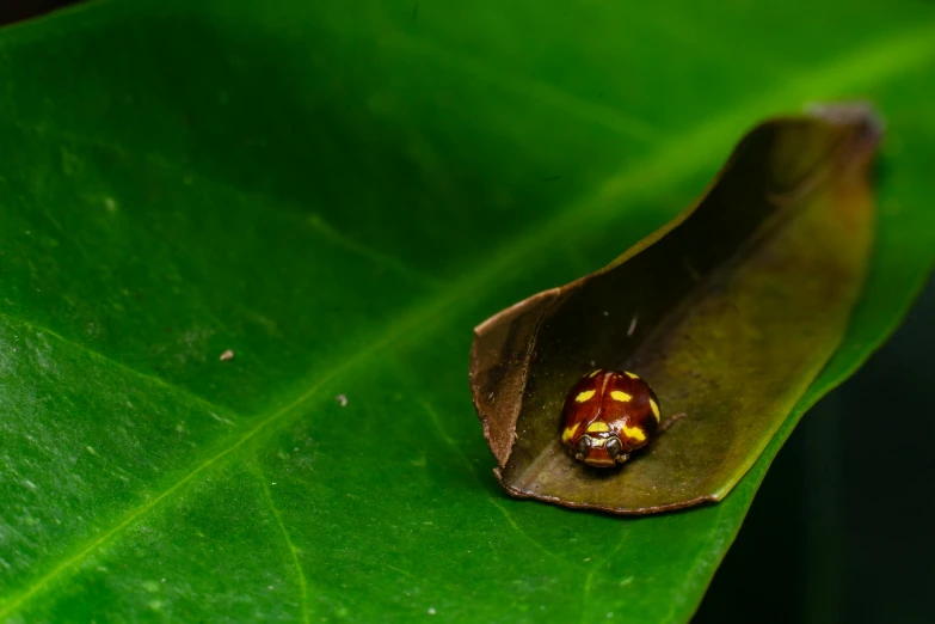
To pick up the curled leaf at (693, 324), how wide is it across? In m, please. Roughly is fine. Tell me briefly. The curled leaf at (693, 324) has a width of 0.01 meters.
